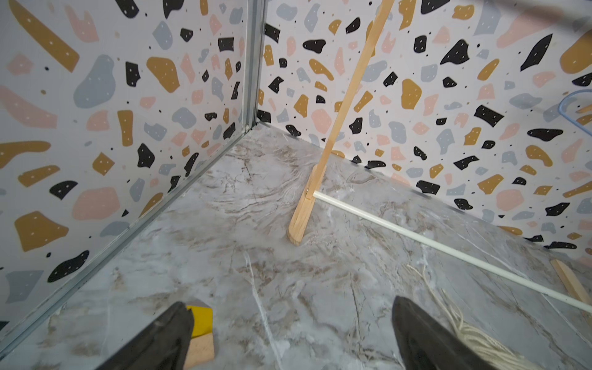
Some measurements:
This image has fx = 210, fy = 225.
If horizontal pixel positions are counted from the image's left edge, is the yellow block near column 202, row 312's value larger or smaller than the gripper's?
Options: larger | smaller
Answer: smaller
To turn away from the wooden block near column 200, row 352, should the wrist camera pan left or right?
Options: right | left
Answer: right
